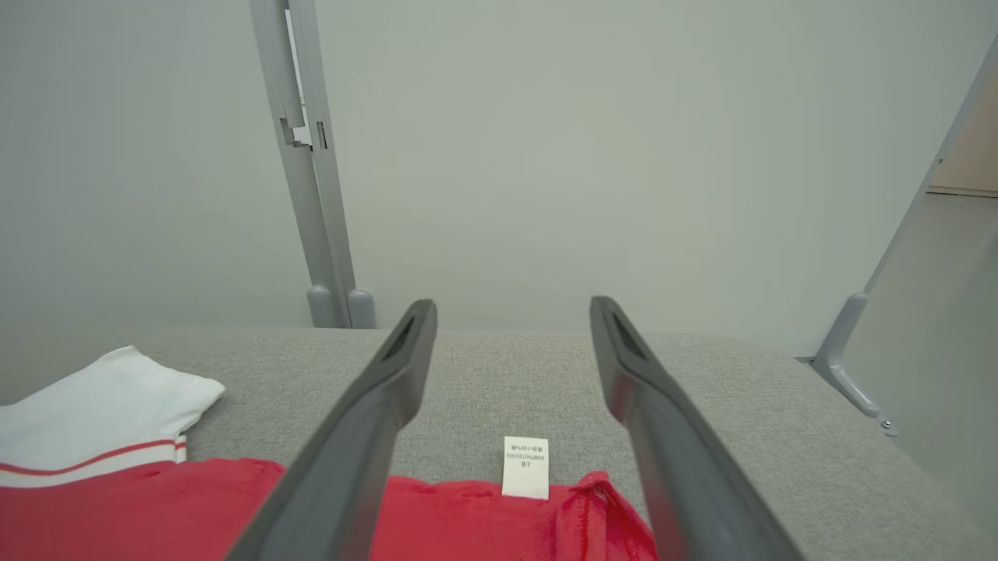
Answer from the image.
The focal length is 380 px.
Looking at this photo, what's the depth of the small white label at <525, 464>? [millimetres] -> 217
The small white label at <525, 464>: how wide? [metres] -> 0.025
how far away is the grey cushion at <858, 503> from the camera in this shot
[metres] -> 0.223
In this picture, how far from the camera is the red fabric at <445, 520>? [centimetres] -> 19.1
